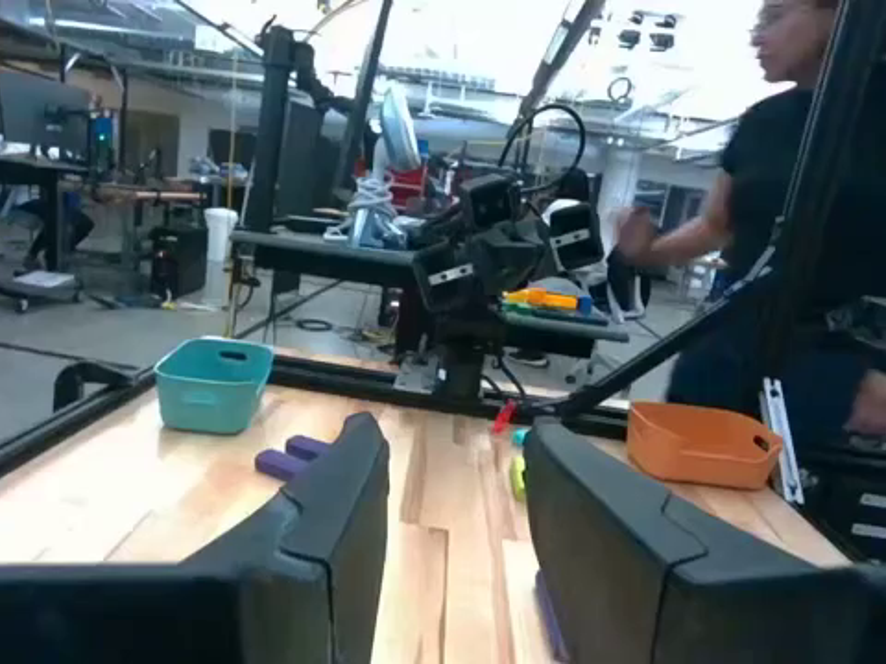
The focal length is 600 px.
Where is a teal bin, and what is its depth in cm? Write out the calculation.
Pixel: (224, 403)
Edge pixels: (157, 385), (264, 385)
Size in the image = 264 − 157 = 107 px
True size ≈ 10.6 cm
Distance from the camera = focal length × true size / size in the image = 600 × 10.6 / 107 = 59.4 cm
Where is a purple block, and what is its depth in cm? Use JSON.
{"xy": [301, 445], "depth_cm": 58.1}
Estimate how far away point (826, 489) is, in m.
0.740
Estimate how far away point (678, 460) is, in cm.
63.9
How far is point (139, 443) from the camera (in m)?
0.565
